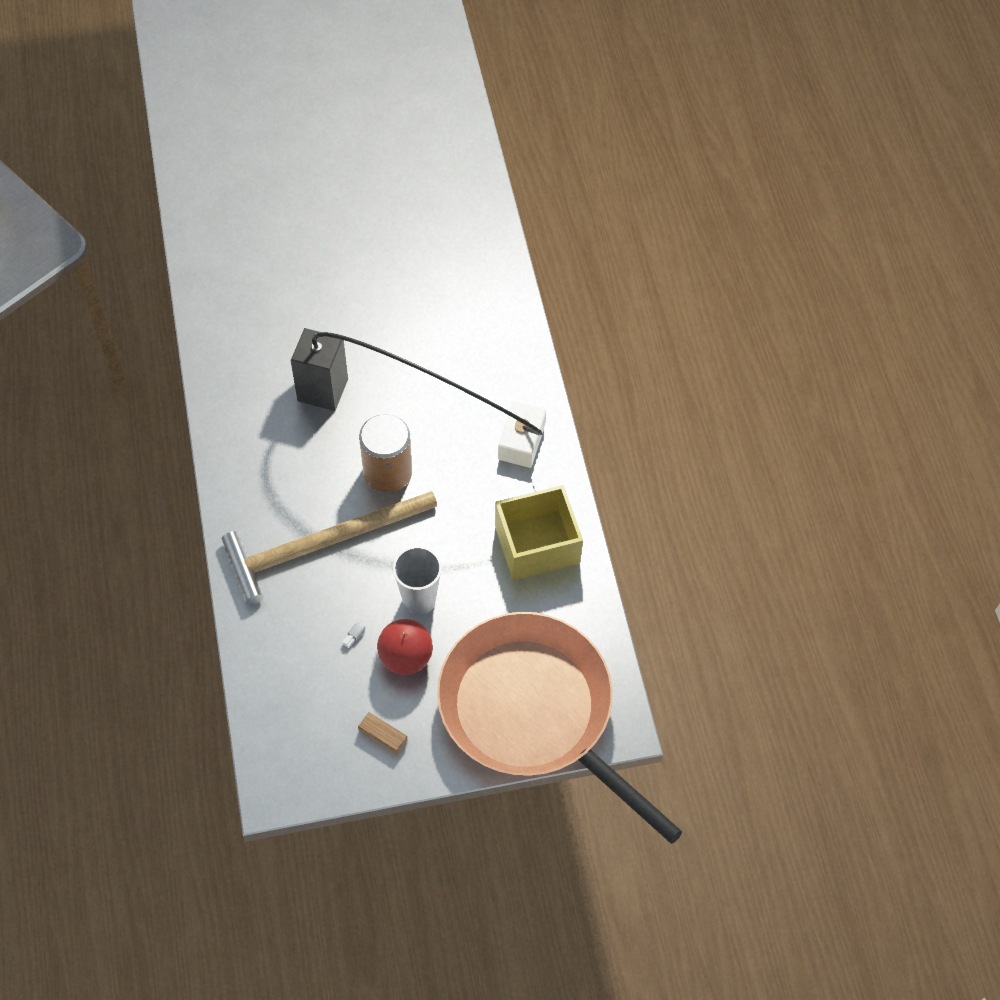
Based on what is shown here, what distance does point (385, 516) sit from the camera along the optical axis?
2385 millimetres

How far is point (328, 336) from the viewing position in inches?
91.11

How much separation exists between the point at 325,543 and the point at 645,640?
973 mm

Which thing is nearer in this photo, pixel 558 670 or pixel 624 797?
pixel 624 797

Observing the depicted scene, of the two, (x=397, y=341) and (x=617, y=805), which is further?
(x=617, y=805)

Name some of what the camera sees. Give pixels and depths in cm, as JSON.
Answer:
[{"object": "pan", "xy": [534, 702], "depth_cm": 226.9}, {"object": "cup", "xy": [417, 575], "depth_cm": 232.9}]

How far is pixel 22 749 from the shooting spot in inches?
119.26

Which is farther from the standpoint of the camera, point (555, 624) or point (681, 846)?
point (681, 846)

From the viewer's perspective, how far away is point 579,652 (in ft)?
7.50

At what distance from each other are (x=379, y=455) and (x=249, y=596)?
0.891 feet

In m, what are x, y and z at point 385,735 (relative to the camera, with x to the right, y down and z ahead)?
(-0.156, 0.320, 2.227)

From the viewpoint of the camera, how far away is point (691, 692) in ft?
10.19

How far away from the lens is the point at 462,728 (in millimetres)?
2248

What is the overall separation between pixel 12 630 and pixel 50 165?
115.5 cm

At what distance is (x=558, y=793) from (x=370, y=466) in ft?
2.99

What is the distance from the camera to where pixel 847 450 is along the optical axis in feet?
11.06

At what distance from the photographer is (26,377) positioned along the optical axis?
11.241 feet

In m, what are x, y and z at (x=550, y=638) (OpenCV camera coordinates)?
(0.071, 0.195, 2.304)
